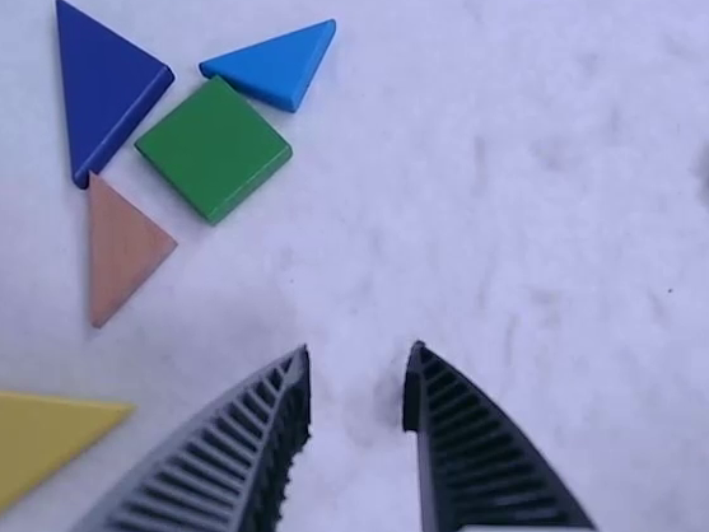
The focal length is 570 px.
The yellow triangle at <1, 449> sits 163 millimeters from the camera.
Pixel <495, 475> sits 92 millimeters from the camera.
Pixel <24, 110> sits 194 millimeters from the camera.
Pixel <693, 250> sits 183 millimeters from the camera.
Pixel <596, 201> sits 187 millimeters from the camera.
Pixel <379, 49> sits 200 millimeters from the camera.
